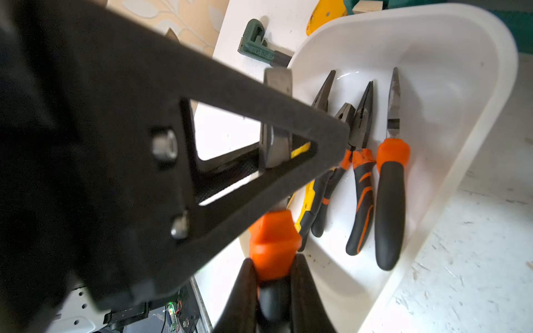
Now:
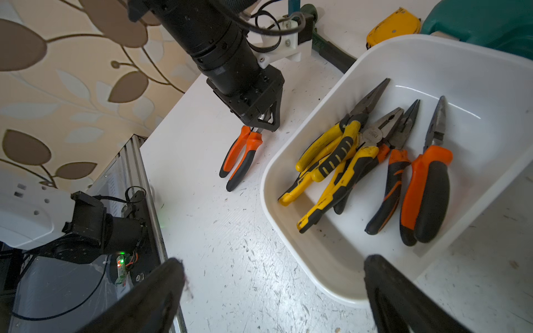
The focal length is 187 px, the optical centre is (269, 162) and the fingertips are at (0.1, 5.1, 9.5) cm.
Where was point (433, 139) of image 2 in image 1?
[387, 130]
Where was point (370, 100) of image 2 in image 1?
[317, 103]
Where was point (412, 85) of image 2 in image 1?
[360, 66]
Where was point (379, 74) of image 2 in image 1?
[322, 70]
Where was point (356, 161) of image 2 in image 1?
[315, 179]
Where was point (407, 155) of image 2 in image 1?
[370, 153]
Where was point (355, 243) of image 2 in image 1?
[342, 264]
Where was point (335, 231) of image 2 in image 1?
[322, 253]
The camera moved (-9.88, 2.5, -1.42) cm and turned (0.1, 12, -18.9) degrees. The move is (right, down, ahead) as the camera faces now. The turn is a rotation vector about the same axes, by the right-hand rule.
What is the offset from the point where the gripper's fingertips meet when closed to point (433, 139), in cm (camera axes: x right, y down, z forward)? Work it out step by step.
In image 1: (387, 130)
Lens distortion: small
With the camera's turn undone = (387, 130) rotated by (-0.1, -12, 18.9) degrees = (342, 163)
Parallax in x = 342 − 433 = -91 px
Pixels from centre = 342 − 269 = 73 px
Depth = (focal length × move right − pixels from centre × move ahead) ÷ parallax = (187 × (-9.88) − 73 × (-1.42)) ÷ (-91) = (-1847.56 − (-103.66)) ÷ (-91) = -1743.9 ÷ (-91) = 19.2 cm
Right of the camera ≈ 16.9 cm
Down from the camera ≈ -2.2 cm
Offset = (right, down, depth) − fingertips = (16.9, -2.2, 19.2) − (0.1, 5.1, 9.5) = (16.8, -7.3, 9.7) cm
Between the fingers? no
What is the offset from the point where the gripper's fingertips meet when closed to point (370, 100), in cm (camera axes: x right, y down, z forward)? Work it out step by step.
In image 1: (317, 103)
Lens distortion: small
With the camera's turn undone = (317, 103) rotated by (-0.1, -12, 18.9) degrees = (293, 117)
Parallax in x = 293 − 370 = -77 px
Pixels from centre = 293 − 269 = 24 px
Depth = (focal length × move right − pixels from centre × move ahead) ÷ parallax = (187 × (-9.88) − 24 × (-1.42)) ÷ (-77) = (-1847.56 − (-34.08)) ÷ (-77) = -1813.48 ÷ (-77) = 23.6 cm
Right of the camera ≈ 12.7 cm
Down from the camera ≈ -7.4 cm
Offset = (right, down, depth) − fingertips = (12.7, -7.4, 23.6) − (0.1, 5.1, 9.5) = (12.6, -12.5, 14.1) cm
Between the fingers? no
